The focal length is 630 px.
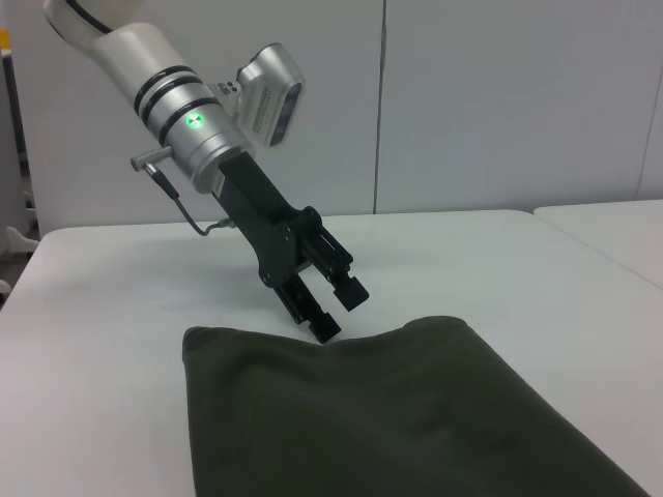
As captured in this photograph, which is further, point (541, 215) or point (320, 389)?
point (541, 215)

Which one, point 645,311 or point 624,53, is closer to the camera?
point 645,311

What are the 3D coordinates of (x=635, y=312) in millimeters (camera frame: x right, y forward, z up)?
(261, 556, -55)

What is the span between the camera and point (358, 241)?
707 mm

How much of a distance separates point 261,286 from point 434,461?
0.28 metres

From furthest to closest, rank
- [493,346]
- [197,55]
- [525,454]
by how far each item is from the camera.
[197,55], [493,346], [525,454]

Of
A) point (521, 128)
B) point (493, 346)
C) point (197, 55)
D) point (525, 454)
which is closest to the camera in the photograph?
point (525, 454)

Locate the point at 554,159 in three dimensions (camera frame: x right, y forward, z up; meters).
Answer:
(0.291, 0.846, 0.121)

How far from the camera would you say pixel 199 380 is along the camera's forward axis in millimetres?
420

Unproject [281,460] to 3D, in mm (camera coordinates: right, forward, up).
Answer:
(-32, 354, -118)

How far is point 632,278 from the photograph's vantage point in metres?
0.63

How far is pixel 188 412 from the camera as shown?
1.295 feet

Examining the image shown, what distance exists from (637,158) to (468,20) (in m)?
0.32

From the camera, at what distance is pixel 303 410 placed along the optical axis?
397 mm

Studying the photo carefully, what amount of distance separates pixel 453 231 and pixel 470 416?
383 millimetres

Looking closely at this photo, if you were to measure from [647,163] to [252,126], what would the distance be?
61.0 cm

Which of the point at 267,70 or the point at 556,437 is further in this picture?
the point at 267,70

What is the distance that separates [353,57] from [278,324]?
1.194 feet

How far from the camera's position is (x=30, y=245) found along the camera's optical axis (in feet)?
8.67

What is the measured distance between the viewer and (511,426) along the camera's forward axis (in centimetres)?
38.6

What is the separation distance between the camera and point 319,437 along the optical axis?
1.227 ft

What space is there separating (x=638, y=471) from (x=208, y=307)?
34.7cm

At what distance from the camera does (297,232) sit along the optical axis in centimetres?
44.4
